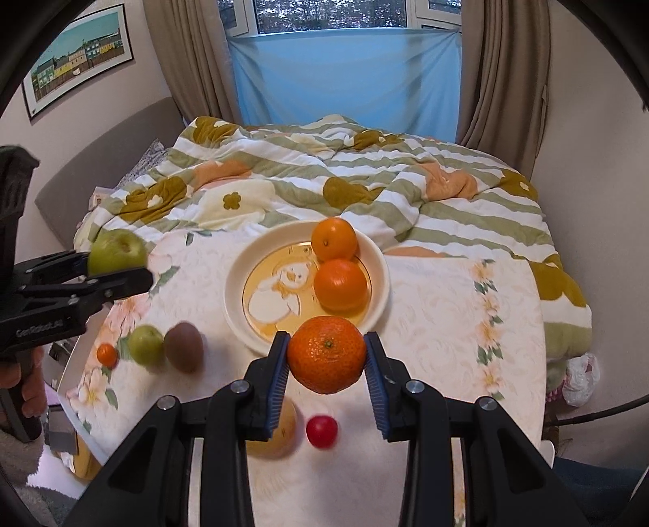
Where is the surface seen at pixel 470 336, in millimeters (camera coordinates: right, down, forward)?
(172, 71, 255)

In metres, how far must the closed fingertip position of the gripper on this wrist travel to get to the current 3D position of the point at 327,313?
0.159

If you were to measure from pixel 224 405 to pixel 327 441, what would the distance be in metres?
0.173

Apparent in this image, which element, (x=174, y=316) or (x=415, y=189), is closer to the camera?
(x=174, y=316)

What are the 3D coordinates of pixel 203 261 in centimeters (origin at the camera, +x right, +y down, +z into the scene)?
(-19.9, -2.6, 37.1)

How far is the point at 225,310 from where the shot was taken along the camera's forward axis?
26.8cm

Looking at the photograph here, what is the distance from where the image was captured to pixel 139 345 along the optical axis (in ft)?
0.770

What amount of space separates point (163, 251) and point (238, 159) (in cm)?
58.6

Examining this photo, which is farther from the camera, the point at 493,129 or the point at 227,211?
the point at 493,129

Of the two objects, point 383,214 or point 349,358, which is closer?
point 349,358

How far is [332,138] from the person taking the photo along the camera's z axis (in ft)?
3.170

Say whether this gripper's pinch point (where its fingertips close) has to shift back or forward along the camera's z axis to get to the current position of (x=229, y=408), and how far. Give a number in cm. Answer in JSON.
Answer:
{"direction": "back", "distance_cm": 6.7}

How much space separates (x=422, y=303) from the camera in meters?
0.290

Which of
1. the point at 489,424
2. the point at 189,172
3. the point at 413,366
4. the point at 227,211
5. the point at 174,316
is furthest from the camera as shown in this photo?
the point at 189,172

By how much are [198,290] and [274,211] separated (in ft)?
1.487

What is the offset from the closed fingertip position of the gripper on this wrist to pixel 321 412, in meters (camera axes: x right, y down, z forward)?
(-0.006, 0.100, 0.096)

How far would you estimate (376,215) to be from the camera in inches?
22.53

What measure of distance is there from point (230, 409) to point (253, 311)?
0.245m

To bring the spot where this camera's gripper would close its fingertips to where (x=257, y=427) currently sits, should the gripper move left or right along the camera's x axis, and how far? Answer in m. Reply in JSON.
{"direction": "left", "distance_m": 0.020}

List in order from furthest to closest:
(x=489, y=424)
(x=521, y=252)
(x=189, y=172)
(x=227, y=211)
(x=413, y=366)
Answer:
(x=189, y=172)
(x=227, y=211)
(x=521, y=252)
(x=413, y=366)
(x=489, y=424)

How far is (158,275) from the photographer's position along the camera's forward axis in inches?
14.30

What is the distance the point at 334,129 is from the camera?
3.305 ft

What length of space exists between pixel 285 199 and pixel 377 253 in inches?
20.48

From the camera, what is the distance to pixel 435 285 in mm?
304

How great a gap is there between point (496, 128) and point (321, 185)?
103.1cm

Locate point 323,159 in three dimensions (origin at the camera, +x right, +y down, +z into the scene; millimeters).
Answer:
(-7, -474, 922)

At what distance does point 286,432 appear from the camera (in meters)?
0.180
